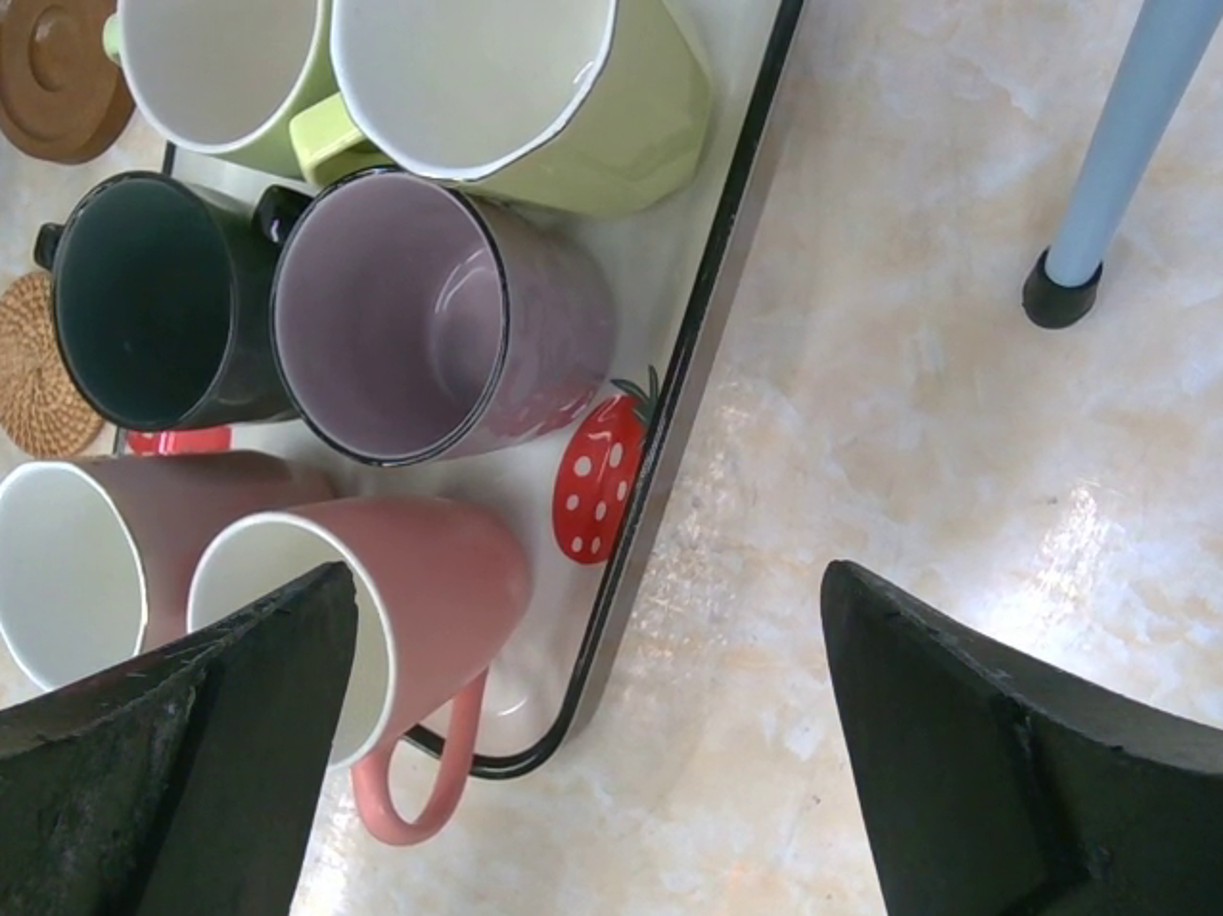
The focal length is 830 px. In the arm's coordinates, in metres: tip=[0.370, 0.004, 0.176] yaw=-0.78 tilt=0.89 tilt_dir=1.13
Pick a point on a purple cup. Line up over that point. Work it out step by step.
Purple cup: at (443, 311)
Where the gripper would land: (766, 504)
Gap right in the image ≈ -0.126 m
Gap up in the image ≈ 0.072 m
Image right, in the arm's axes = (cos(yaw), sin(yaw)) = (cos(-0.78), sin(-0.78)) = (0.711, -0.703)
Image up, in the arm's axes = (-sin(yaw), cos(yaw)) = (0.703, 0.711)
Move = gap right × image right + gap up × image up = -0.126 × (0.711, -0.703) + 0.072 × (0.703, 0.711) = (-0.039, 0.140) m
New position = tip + move = (0.370, 0.004) + (-0.039, 0.140) = (0.331, 0.144) m
Distance to move = √((-0.039)² + 0.140²) = 0.145 m
Already lined up (within 0.02 m)? 0.145 ≥ 0.02, so no
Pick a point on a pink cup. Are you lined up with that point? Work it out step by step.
Pink cup: at (432, 554)
Where the gripper would land: (766, 504)
Gap right in the image ≈ -0.098 m
Gap up in the image ≈ -0.015 m
Image right, in the arm's axes = (cos(yaw), sin(yaw)) = (cos(-0.78), sin(-0.78)) = (0.711, -0.703)
Image up, in the arm's axes = (-sin(yaw), cos(yaw)) = (0.703, 0.711)
Move = gap right × image right + gap up × image up = -0.098 × (0.711, -0.703) + (-0.015) × (0.703, 0.711) = (-0.080, 0.058) m
New position = tip + move = (0.370, 0.004) + (-0.080, 0.058) = (0.290, 0.062) m
Distance to move = √((-0.080)² + 0.058²) = 0.099 m
Lined up (within 0.02 m)? 0.099 ≥ 0.02, so no
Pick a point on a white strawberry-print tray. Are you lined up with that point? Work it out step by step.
White strawberry-print tray: at (577, 487)
Where the gripper would land: (766, 504)
Gap right in the image ≈ -0.073 m
Gap up in the image ≈ 0.004 m
Image right, in the arm's axes = (cos(yaw), sin(yaw)) = (cos(-0.78), sin(-0.78)) = (0.711, -0.703)
Image up, in the arm's axes = (-sin(yaw), cos(yaw)) = (0.703, 0.711)
Move = gap right × image right + gap up × image up = -0.073 × (0.711, -0.703) + 0.004 × (0.703, 0.711) = (-0.049, 0.054) m
New position = tip + move = (0.370, 0.004) + (-0.049, 0.054) = (0.321, 0.058) m
Distance to move = √((-0.049)² + 0.054²) = 0.073 m
Lined up (within 0.02 m)? 0.073 ≥ 0.02, so no
